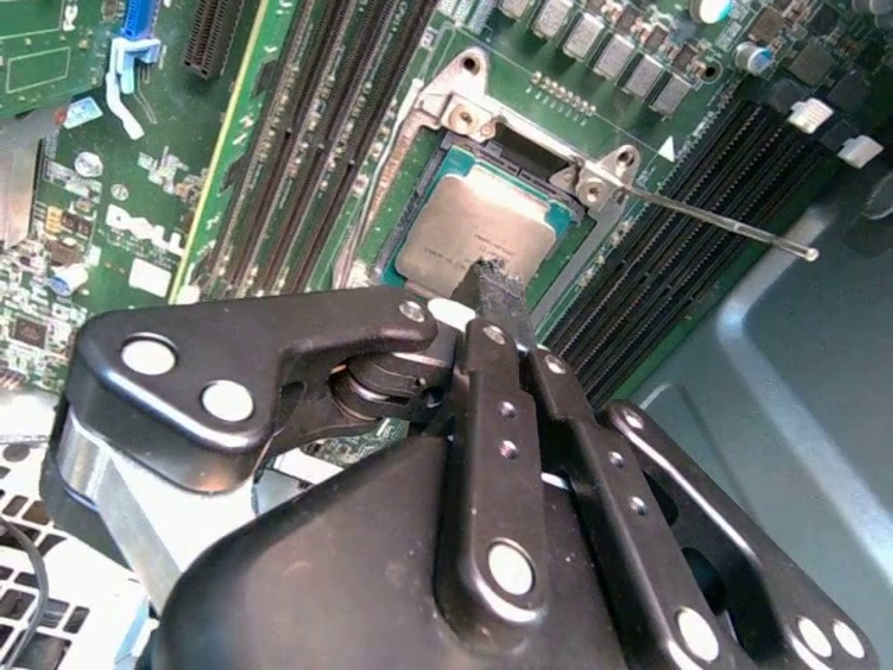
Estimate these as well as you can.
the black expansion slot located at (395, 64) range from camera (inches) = 6
